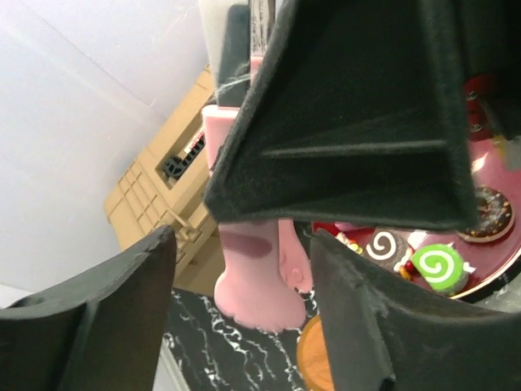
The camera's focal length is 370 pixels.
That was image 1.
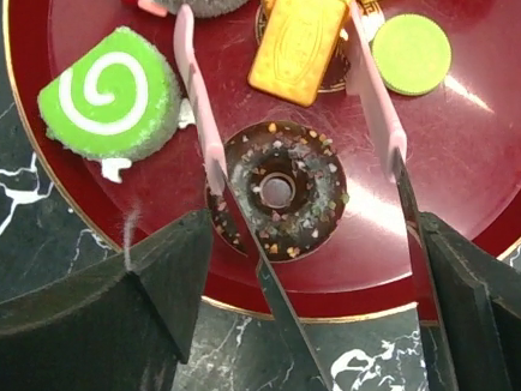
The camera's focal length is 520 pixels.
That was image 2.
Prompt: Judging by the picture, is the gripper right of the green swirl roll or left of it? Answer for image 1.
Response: left

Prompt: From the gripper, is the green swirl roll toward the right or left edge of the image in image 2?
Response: left

